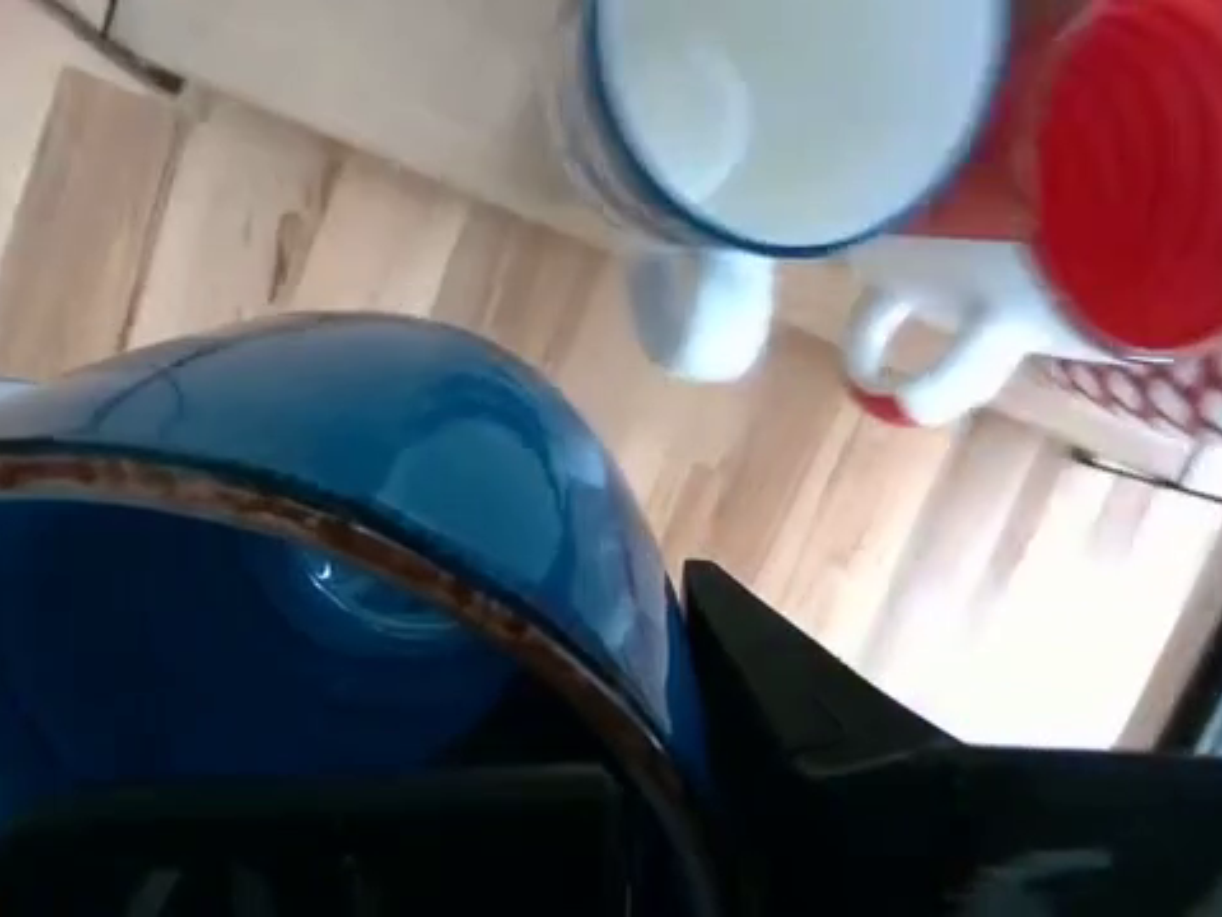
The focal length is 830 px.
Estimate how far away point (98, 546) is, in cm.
12.4
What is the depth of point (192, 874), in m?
0.036
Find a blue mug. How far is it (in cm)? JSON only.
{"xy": [72, 638], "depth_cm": 12.4}
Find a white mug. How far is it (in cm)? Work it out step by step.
Location: (961, 284)
Opposite edges: (978, 240), (978, 406)
Size in pixels = 406 - 240 = 166 px
Physical size ≈ 4.0 cm
Distance = focal length · physical size / size in pixels = 830 · 4.0 / 166 = 20.0 cm
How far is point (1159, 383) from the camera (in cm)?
24.2
